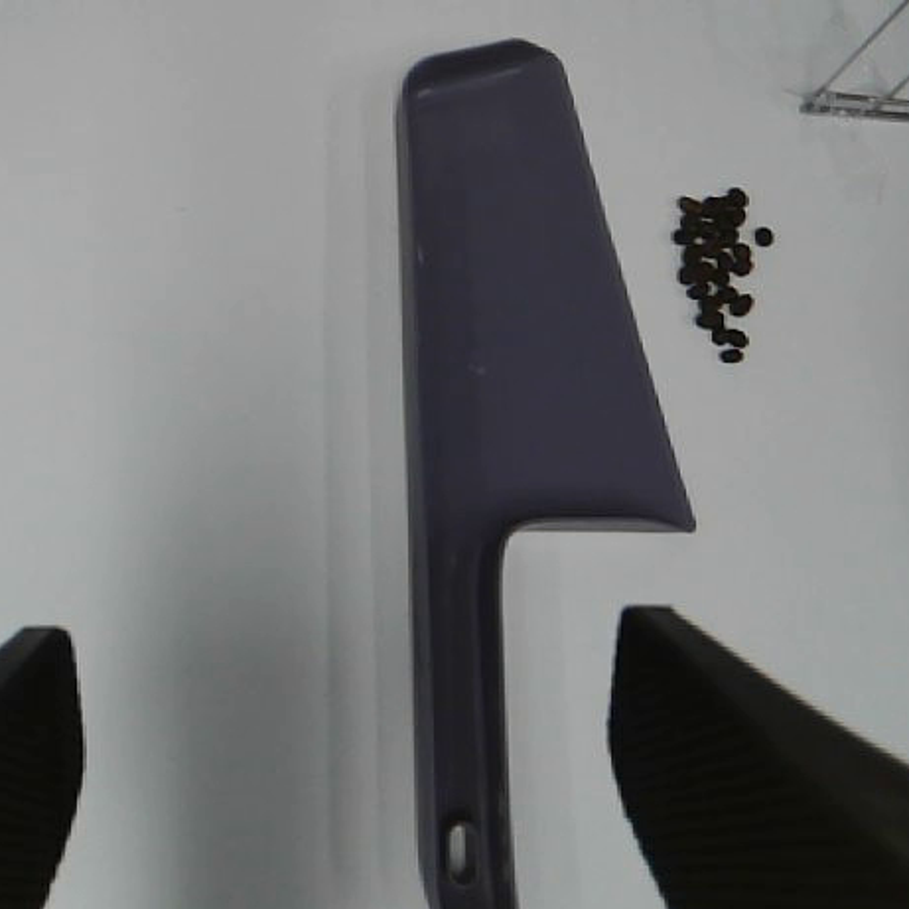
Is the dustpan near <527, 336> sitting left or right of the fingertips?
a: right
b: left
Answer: a: right
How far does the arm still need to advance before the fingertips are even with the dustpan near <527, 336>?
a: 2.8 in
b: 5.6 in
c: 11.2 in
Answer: c: 11.2 in
